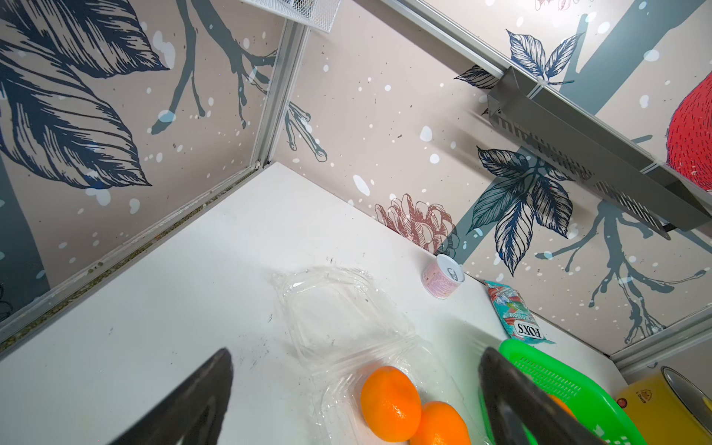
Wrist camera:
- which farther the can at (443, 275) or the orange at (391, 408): the can
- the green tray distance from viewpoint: 435 mm
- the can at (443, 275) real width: 91 mm
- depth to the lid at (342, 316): 417 mm
